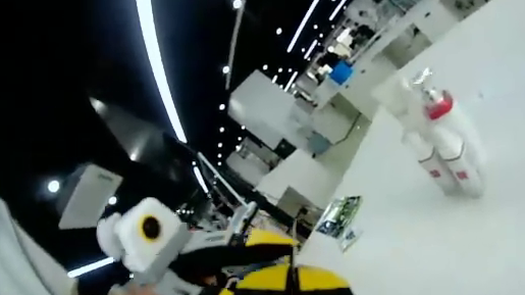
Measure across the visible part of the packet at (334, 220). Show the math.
Physical size ≈ 12.0 cm
Edge pixels: (326, 235), (349, 196)
Apparent size = √((349 − 326)² + (235 − 196)²) = 45 px
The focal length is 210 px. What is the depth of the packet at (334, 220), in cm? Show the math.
Distance from the camera = focal length × physical size ÷ apparent size = 210 × 12.0 ÷ 45 = 56.0 cm
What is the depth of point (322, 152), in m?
4.486
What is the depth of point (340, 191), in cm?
64.1
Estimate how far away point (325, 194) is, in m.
2.203
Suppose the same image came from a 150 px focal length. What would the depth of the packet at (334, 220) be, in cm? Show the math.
Distance from the camera = focal length × physical size ÷ apparent size = 150 × 12.0 ÷ 45 = 40.0 cm
